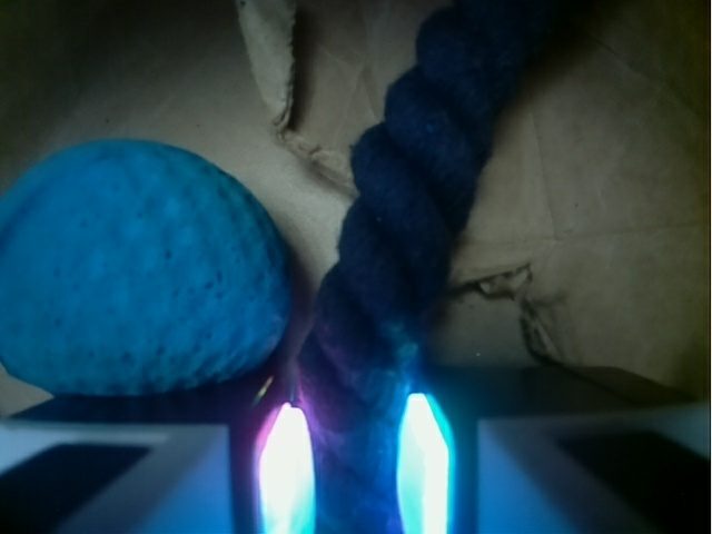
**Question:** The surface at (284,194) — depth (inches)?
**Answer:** 3 in

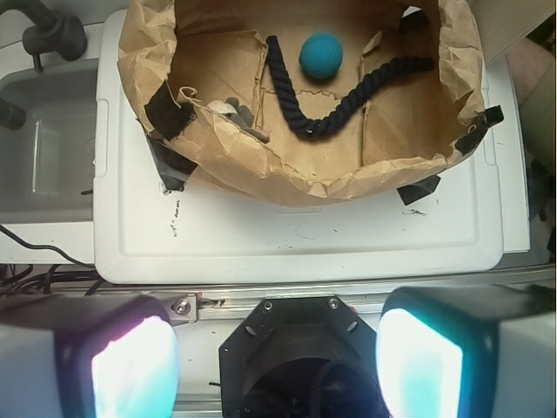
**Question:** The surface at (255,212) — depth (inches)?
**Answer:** 11 in

